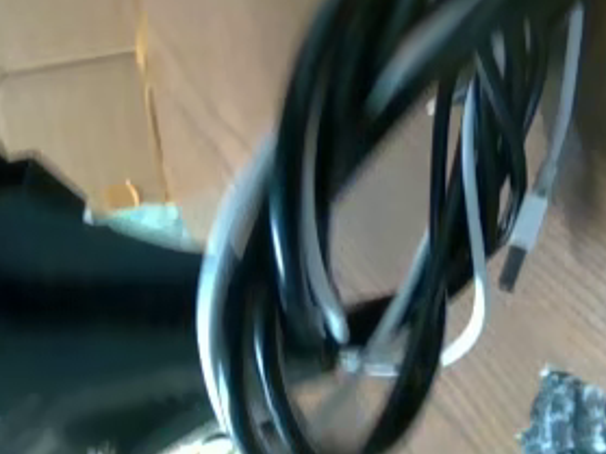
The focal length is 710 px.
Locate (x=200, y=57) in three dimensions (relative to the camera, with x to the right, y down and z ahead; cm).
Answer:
(-8.2, -13.5, 55.5)

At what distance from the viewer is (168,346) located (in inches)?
5.72

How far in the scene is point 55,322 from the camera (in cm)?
14.6

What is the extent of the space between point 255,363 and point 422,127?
0.455 ft

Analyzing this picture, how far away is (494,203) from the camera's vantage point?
163 millimetres

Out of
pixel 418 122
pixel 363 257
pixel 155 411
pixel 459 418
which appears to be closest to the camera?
pixel 155 411

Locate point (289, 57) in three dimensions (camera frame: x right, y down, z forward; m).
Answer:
(-0.007, -0.087, 0.356)

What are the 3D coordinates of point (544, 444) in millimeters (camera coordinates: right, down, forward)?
(27, 25, 82)

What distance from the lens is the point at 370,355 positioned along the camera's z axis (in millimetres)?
147

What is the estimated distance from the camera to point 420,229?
26.6 cm

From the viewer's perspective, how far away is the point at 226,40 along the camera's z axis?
467mm

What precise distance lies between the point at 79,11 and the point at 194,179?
0.24m

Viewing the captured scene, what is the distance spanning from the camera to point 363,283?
0.33 metres

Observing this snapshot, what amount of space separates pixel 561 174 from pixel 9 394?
0.456ft

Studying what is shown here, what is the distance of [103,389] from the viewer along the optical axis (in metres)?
0.14

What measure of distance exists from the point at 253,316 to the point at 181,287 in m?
0.03

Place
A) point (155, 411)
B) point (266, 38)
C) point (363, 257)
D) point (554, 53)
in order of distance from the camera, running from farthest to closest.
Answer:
point (266, 38)
point (363, 257)
point (554, 53)
point (155, 411)

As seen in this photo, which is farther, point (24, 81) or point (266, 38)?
point (24, 81)

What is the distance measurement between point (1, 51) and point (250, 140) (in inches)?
17.54

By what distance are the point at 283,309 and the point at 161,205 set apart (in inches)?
33.47

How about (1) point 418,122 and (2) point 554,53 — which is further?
(1) point 418,122

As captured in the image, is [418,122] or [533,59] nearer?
[533,59]

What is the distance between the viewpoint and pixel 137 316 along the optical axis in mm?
148
